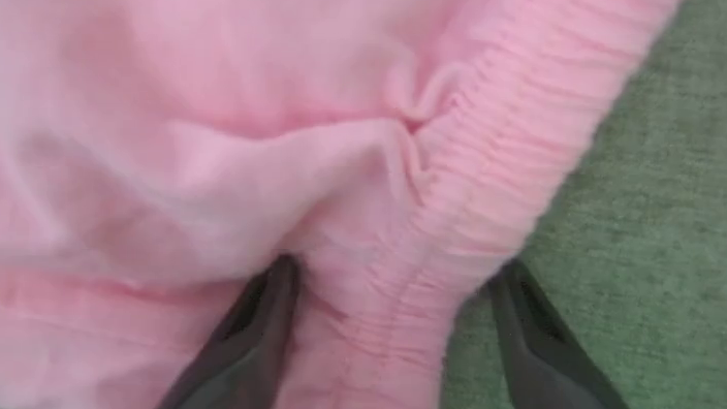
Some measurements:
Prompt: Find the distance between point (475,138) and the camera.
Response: 8.0 centimeters

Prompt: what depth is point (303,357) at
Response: 9.7 centimeters

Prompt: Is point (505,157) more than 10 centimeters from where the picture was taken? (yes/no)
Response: No

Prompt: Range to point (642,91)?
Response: 8.6 centimeters

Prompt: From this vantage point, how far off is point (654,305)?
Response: 8.9 centimeters

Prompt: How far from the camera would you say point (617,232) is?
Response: 8.8 centimeters

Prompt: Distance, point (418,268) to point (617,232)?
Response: 3.6 centimeters

